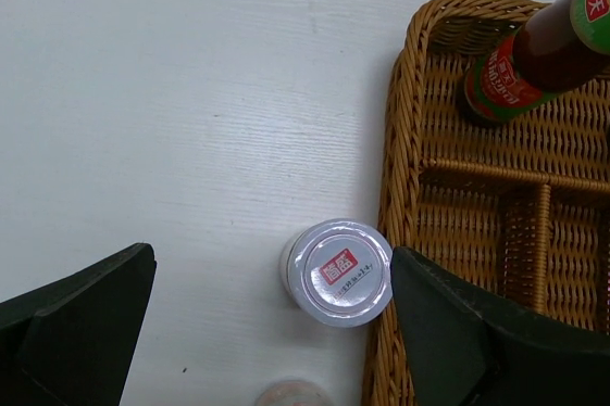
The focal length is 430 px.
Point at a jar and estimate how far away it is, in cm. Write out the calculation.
Position in the image: (335, 263)
Endpoints: (335, 219), (335, 326)
Apparent size = 326 - 219 = 107 px
Physical size: about 5.9 cm
Depth = focal length * physical size / apparent size = 430 * 5.9 / 107 = 23.7 cm
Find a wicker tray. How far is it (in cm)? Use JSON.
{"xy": [526, 207], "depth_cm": 30.6}
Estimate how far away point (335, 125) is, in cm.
34.5
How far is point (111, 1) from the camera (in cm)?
34.4
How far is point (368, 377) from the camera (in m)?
0.305
